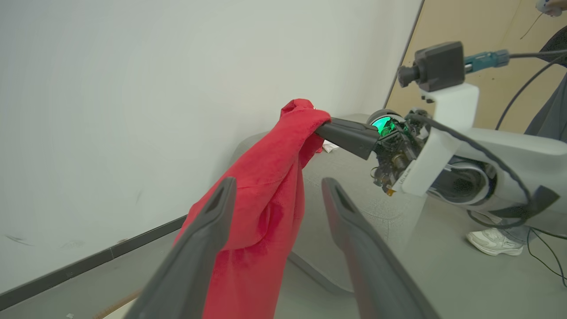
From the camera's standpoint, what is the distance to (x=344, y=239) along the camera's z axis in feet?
0.249

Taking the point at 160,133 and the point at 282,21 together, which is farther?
the point at 282,21

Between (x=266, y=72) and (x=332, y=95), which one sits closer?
(x=266, y=72)

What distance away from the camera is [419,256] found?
84.4 cm

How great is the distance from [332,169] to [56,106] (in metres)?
0.598

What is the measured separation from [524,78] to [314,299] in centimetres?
166.6

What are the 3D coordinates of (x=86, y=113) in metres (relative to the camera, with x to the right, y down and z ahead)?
(-0.402, -0.084, 0.437)

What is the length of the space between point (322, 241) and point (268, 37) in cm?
62.4

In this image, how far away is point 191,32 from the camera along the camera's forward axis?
0.522 m

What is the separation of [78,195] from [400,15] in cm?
185.8

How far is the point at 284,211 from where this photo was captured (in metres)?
0.199

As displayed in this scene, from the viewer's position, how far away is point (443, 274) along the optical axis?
779 millimetres

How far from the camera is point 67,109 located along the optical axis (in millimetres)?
411

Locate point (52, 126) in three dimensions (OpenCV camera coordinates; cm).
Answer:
(-44.4, -5.4, 40.4)

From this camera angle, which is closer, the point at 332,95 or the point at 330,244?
the point at 330,244

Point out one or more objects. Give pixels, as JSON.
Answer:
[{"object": "cloth", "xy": [266, 195]}]

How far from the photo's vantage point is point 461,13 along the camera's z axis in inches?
55.09

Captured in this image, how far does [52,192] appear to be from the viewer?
1.455ft
